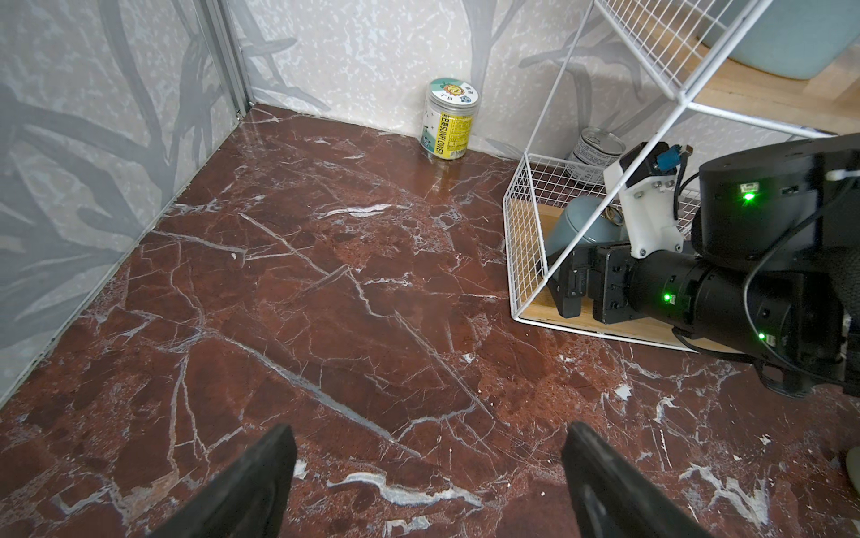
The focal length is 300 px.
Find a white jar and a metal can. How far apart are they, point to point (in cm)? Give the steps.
White jar: pixel (452, 96), depth ≈ 44.9 cm
Metal can: pixel (598, 148), depth ≈ 48.8 cm
Offset in the image plane ≈ 24.8 cm
Depth offset = 48.8 - 44.9 = 3.9 cm
Distance = √(offset in the image plane² + depth offset²) = √(24.8² + 3.9²) = 25.1 cm
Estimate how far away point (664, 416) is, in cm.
31.9
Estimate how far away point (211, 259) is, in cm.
33.1
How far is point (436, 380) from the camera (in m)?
0.30
